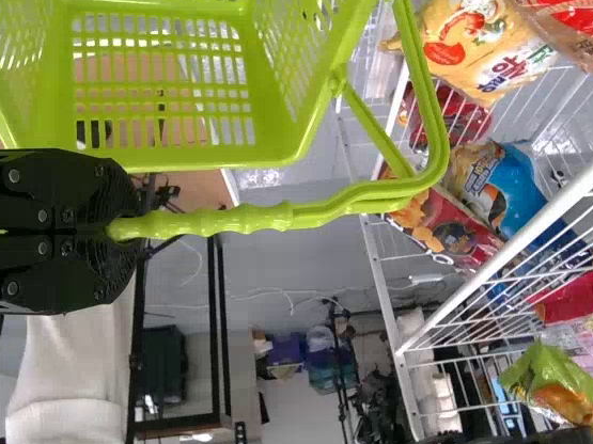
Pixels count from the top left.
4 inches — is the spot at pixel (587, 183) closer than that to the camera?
no
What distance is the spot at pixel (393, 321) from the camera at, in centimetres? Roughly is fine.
72 centimetres, roughly.
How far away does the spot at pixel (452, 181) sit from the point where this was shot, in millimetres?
It's about 677 millimetres away.
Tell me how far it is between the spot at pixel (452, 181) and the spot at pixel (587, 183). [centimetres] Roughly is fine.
It comes to 44 centimetres.
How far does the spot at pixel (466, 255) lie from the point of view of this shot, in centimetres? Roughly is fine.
It's about 65 centimetres away.
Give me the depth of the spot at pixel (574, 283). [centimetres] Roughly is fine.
Somewhere near 45 centimetres.
